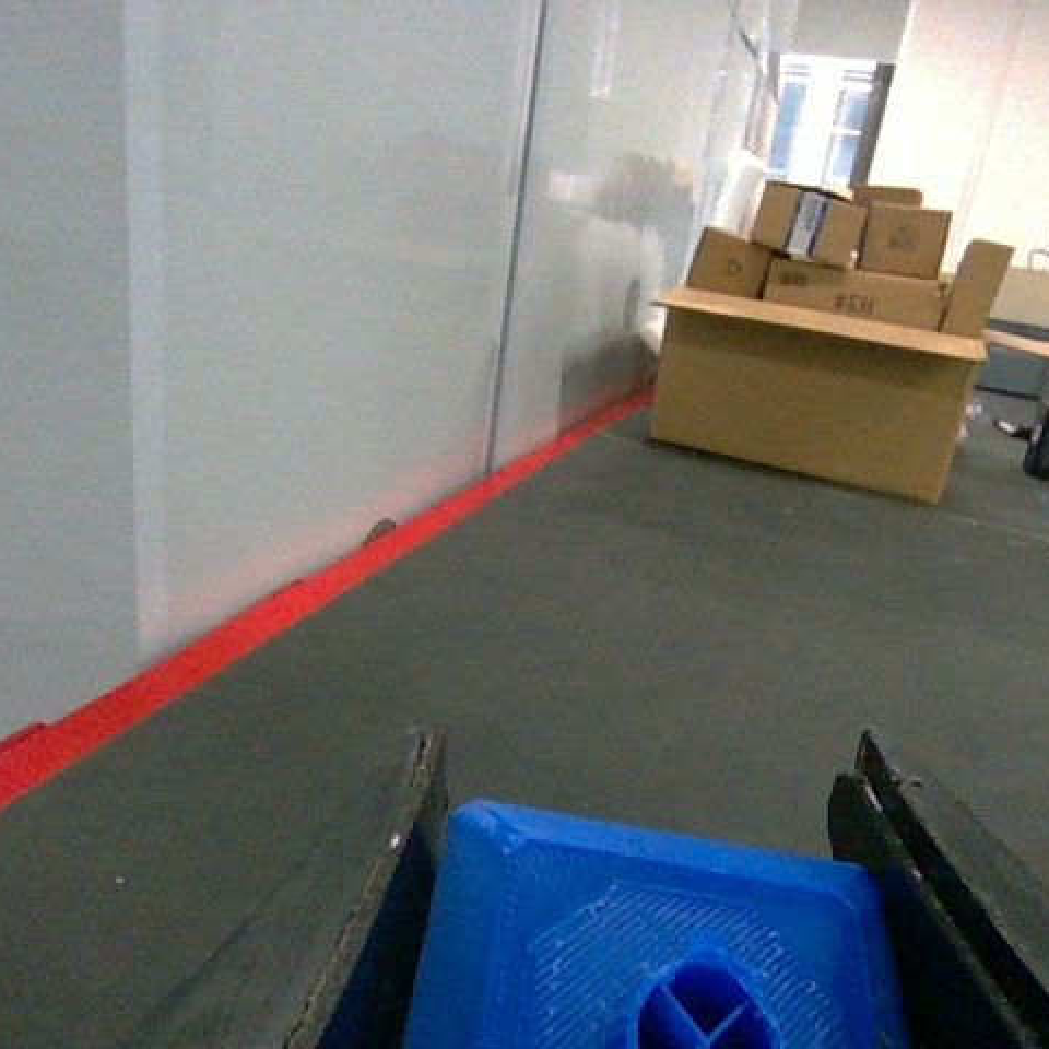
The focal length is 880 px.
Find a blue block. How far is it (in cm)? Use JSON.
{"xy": [584, 934], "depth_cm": 7.0}
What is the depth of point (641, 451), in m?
1.39
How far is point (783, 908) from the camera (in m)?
0.08
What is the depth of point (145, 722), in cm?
55.6
